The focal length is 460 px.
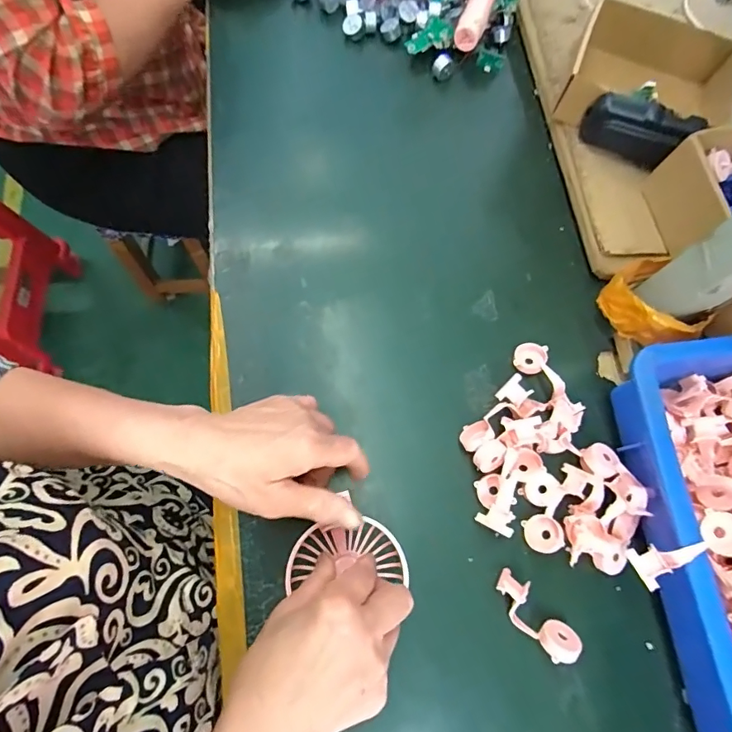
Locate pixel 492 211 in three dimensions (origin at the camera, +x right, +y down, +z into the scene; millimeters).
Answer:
(134, -163, 491)

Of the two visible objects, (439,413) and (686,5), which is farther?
(686,5)

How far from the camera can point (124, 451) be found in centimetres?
30.3

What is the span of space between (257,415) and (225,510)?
9.4 centimetres

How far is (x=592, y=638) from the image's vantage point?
1.195 ft

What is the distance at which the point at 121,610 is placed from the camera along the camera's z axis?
0.277 meters

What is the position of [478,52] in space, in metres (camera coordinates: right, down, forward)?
(0.131, -0.365, 0.542)

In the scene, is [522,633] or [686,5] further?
[686,5]

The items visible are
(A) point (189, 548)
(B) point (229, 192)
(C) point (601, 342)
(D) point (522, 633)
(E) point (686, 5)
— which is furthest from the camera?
(E) point (686, 5)

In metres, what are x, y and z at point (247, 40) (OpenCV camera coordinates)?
(-0.139, -0.381, 0.545)

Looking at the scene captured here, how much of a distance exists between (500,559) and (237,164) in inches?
18.29

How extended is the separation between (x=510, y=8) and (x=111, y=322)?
42.50 inches

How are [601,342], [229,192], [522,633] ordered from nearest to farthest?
[522,633] < [601,342] < [229,192]

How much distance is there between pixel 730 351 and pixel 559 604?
0.245 metres

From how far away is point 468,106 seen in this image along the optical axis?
21.22 inches

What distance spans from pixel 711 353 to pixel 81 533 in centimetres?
46.2

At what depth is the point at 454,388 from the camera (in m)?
0.427

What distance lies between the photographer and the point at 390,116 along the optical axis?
544 mm

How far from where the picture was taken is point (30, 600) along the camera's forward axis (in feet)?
0.725

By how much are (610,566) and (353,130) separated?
19.91 inches

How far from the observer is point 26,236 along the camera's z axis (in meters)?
1.066

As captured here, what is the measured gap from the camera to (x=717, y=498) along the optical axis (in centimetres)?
36.2

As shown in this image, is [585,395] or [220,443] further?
[585,395]
